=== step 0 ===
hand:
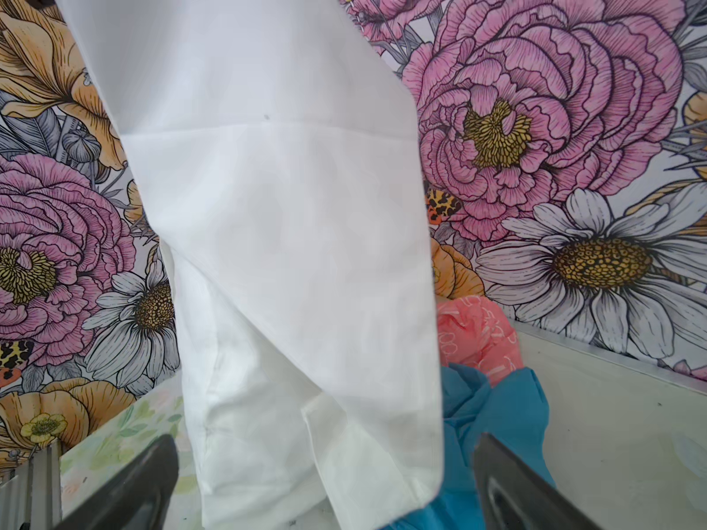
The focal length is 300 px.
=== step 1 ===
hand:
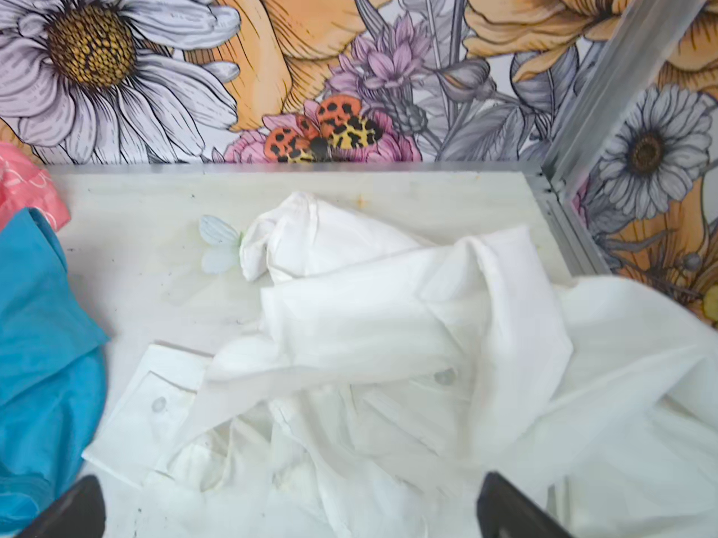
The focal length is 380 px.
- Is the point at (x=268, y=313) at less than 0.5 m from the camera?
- Yep
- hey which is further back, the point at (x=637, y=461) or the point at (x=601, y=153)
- The point at (x=601, y=153)
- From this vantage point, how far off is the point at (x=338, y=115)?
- 0.476 m
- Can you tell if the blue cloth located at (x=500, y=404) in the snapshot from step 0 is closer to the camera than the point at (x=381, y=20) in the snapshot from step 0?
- Yep
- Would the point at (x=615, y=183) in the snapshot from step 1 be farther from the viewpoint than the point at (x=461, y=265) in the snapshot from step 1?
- Yep
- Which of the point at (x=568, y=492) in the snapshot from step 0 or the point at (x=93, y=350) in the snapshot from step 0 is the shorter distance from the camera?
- The point at (x=568, y=492) in the snapshot from step 0
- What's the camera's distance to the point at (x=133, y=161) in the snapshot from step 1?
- 0.486 m
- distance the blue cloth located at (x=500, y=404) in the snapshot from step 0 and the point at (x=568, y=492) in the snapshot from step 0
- 0.112 m
